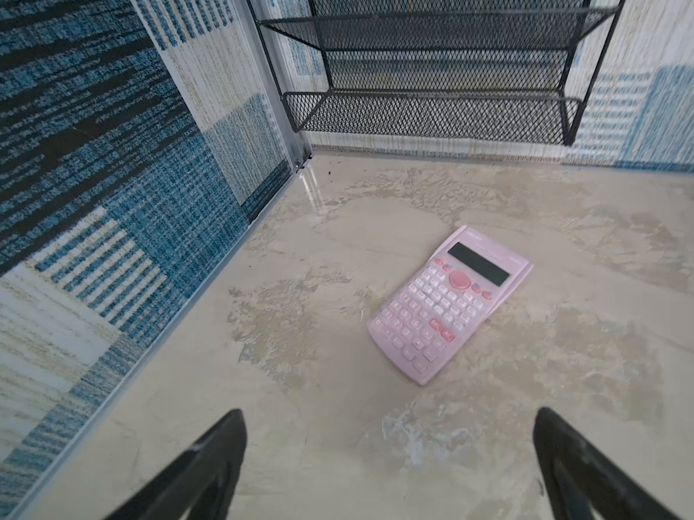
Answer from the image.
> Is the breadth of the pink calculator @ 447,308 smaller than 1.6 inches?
no
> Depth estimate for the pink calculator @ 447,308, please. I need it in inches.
10.2 inches
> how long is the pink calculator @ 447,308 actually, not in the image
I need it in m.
0.151 metres
